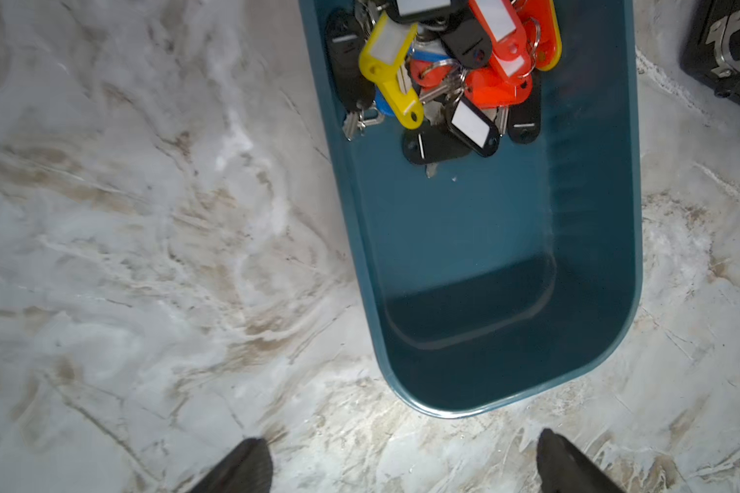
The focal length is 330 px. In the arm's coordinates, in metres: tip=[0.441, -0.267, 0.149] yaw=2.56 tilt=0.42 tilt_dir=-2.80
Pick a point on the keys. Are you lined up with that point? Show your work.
Keys: at (448, 62)
Going straight down, the gripper lands at: (353, 318)
Gap right in the image: about 0.058 m
Gap up in the image: about 0.149 m
Image right, in the arm's axes = (cos(yaw), sin(yaw)) = (cos(2.56), sin(2.56)) = (-0.836, 0.549)
Image up, in the arm's axes = (-sin(yaw), cos(yaw)) = (-0.549, -0.836)
Move = gap right * image right + gap up * image up = 0.058 * (-0.836, 0.549) + 0.149 * (-0.549, -0.836) = (-0.130, -0.093) m
Goal = tip + move = (0.441, -0.267) + (-0.130, -0.093) = (0.311, -0.360) m
Distance to move = sqrt((-0.130)^2 + (-0.093)^2) = 0.160 m
Lined up (within 0.02 m)? 0.160 >= 0.02, so no
